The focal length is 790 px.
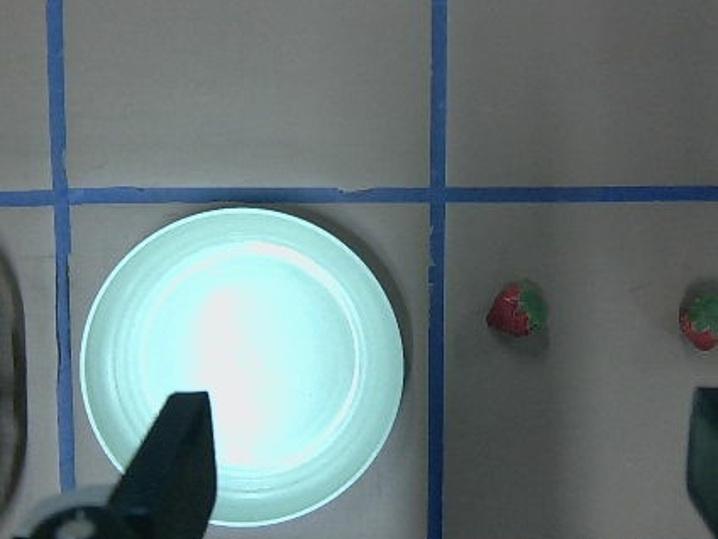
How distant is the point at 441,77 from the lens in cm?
49.4

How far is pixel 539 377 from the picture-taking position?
51.8cm

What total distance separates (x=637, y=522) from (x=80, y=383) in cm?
37.6

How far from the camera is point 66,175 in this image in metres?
0.51

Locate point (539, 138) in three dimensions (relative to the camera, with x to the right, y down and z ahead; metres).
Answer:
(0.115, -0.084, 0.497)

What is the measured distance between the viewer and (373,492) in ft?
1.74

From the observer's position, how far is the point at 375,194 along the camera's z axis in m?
0.50

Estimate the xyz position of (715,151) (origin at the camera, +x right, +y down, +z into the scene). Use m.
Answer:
(0.229, -0.076, 0.497)

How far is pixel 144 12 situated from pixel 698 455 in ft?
1.46

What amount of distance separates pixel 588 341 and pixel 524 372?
0.152ft

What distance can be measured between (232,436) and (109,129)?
8.24 inches

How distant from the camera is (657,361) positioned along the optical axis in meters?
0.52

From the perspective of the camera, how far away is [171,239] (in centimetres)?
49.4

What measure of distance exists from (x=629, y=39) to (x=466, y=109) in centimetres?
11.2

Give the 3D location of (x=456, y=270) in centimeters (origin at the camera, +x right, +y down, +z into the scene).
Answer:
(6.3, 0.0, 50.9)

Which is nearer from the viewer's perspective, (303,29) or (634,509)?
(303,29)

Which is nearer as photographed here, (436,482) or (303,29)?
(303,29)

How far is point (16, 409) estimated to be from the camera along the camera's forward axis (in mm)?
525

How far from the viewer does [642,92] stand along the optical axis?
1.616 ft

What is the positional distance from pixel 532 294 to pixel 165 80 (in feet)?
0.87
